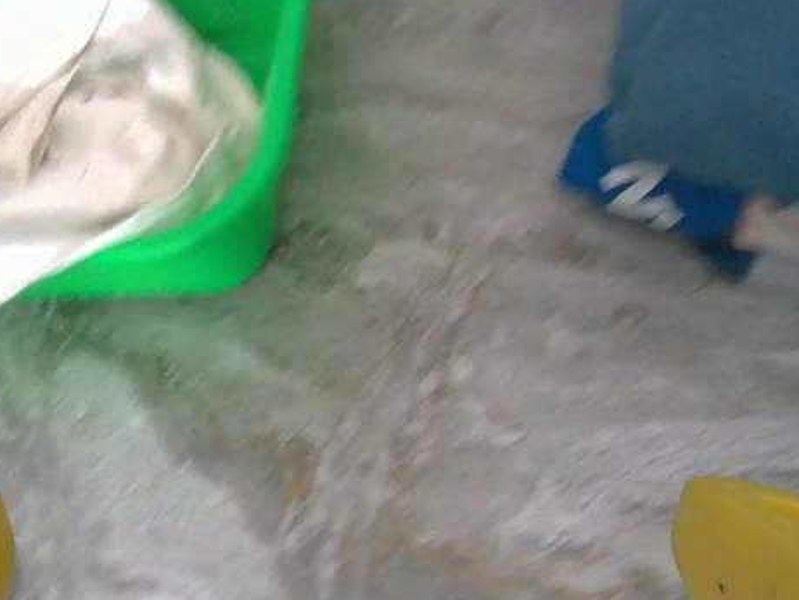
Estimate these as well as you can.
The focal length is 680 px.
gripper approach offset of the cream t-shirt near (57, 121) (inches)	13.8
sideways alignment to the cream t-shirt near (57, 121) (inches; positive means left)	+6.9
